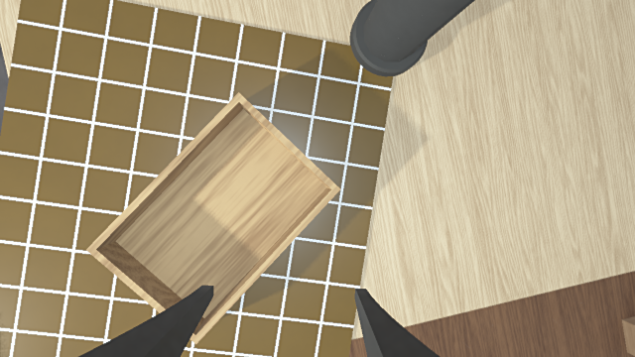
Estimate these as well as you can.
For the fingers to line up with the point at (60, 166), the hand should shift 273 millimeters to the left.
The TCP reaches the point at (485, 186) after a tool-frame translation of 229 millimeters to the right, 7 millimeters up and 320 millimeters forward.
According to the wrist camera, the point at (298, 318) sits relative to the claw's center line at 149 millimeters down.
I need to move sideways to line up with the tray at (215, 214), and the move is 102 millimeters to the left.
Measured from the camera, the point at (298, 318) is 443 millimeters away.
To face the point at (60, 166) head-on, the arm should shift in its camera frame up.
